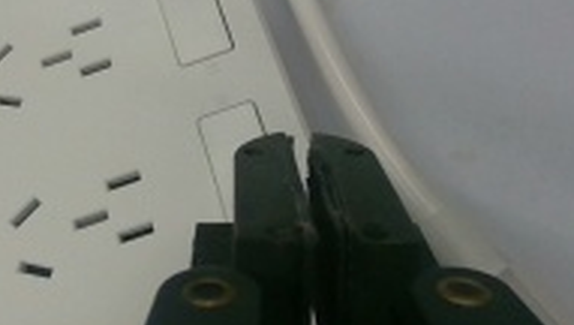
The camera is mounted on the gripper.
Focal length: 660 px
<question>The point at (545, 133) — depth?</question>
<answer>16.5 cm.</answer>
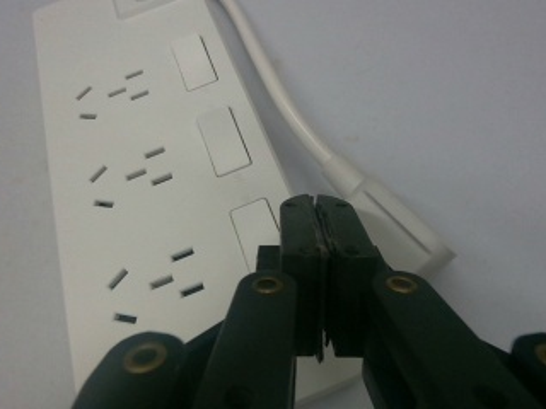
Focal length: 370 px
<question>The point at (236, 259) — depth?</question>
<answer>12.2 cm.</answer>
